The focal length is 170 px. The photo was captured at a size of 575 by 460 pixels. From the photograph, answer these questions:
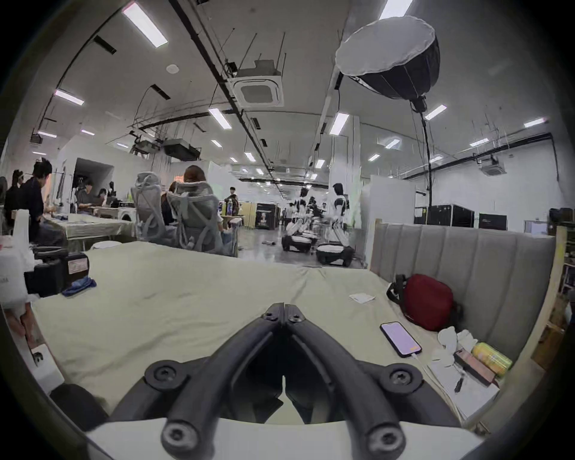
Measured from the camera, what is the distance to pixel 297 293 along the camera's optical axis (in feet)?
2.278

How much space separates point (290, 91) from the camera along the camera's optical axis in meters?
4.211

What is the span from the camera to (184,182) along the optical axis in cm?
120.7

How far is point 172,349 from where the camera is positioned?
0.874 feet

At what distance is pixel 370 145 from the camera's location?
5.857 metres

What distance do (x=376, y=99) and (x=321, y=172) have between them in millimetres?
3988

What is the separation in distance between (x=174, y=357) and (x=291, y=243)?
3682 millimetres

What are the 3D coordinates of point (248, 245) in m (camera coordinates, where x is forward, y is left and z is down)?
(4.173, 0.984, 0.387)

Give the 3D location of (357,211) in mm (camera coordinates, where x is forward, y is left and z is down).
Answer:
(3653, -1584, -429)

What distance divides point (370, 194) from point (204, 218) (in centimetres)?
285.5

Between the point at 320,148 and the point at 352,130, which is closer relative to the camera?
the point at 352,130

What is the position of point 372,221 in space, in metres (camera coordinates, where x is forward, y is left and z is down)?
(2.956, -1.594, -0.164)

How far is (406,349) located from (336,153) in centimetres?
647.3

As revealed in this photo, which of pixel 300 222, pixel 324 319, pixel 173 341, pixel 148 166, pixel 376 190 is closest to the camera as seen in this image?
pixel 173 341

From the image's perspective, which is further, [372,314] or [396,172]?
[396,172]

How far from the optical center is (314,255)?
12.194 feet

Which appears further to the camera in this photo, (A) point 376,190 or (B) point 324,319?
(A) point 376,190

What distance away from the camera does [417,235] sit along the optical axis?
25.73 inches

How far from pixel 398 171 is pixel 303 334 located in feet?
26.878

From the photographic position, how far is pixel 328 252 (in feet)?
9.728

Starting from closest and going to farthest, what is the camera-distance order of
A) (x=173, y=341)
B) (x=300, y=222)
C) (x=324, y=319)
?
(x=173, y=341), (x=324, y=319), (x=300, y=222)

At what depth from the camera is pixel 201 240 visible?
1366 mm

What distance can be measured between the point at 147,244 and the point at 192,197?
22.88 inches
